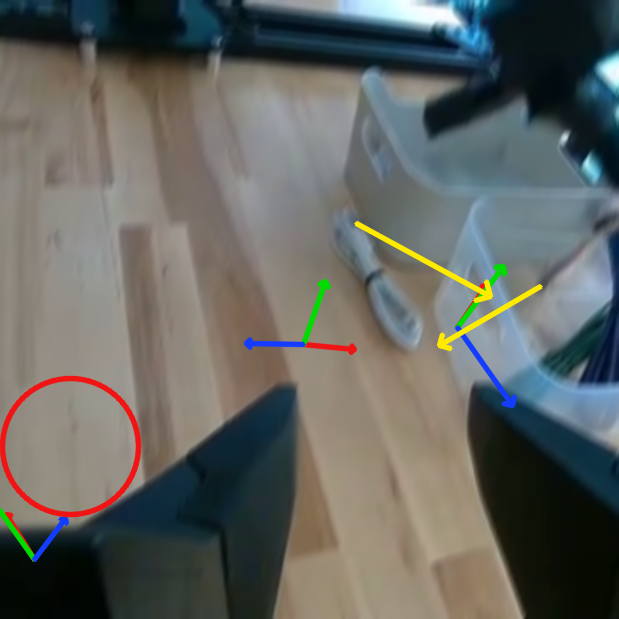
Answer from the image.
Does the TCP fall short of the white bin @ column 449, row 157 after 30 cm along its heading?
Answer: yes
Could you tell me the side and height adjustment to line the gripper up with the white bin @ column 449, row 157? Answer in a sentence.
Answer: Correction is 8.8 cm right and 0.7 cm up.
